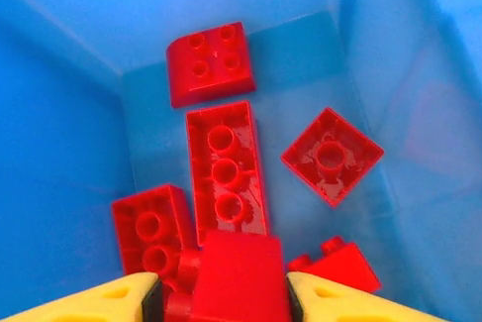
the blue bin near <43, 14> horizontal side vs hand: left
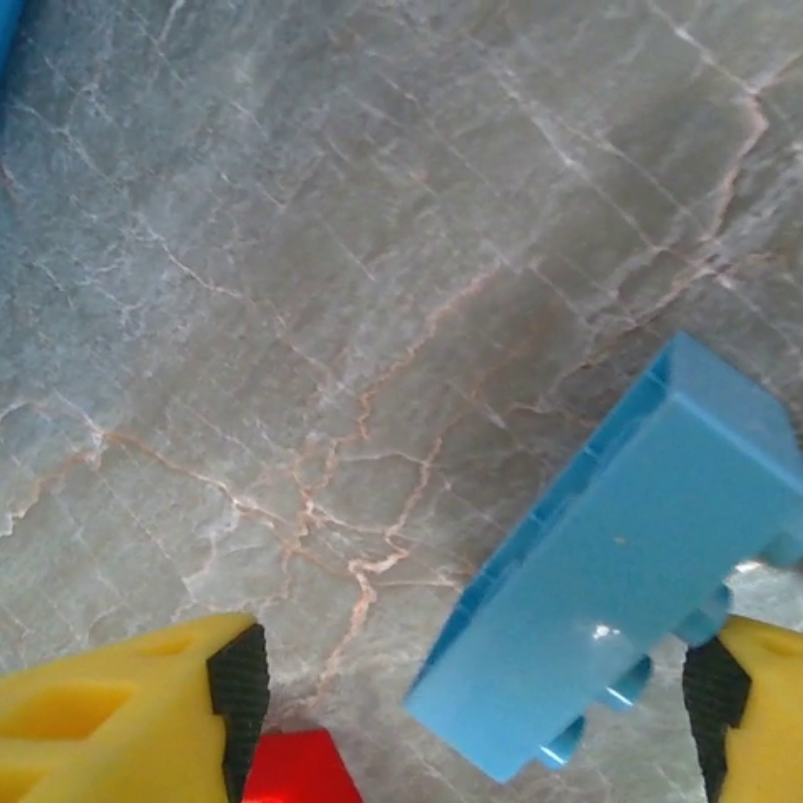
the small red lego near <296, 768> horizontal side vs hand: left
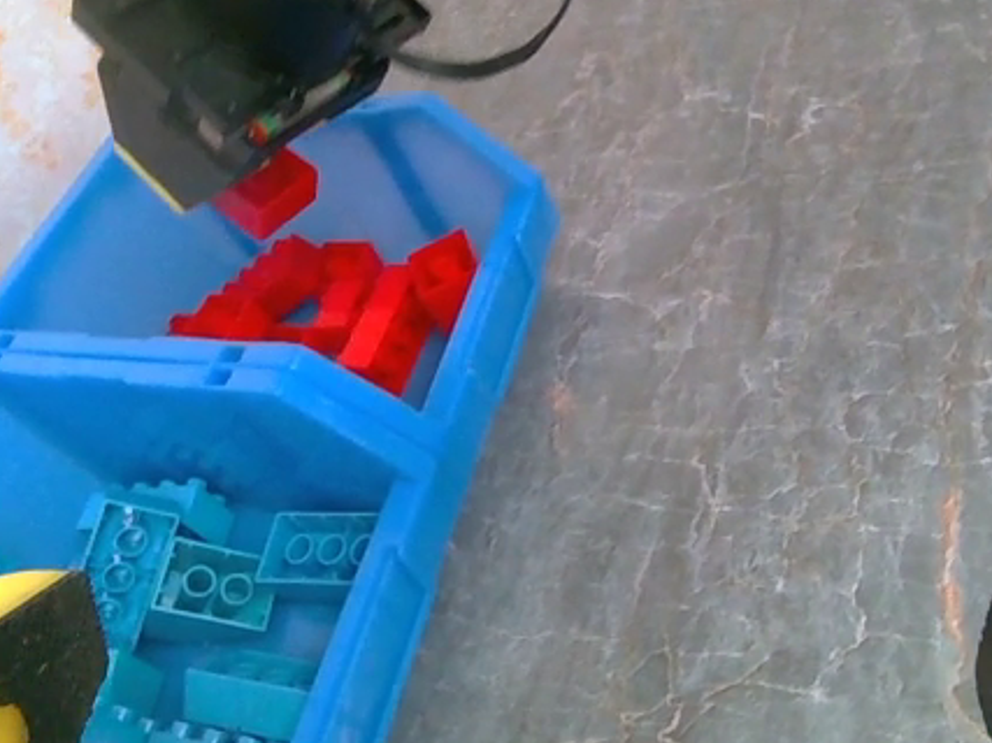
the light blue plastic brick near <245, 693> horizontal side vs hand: left
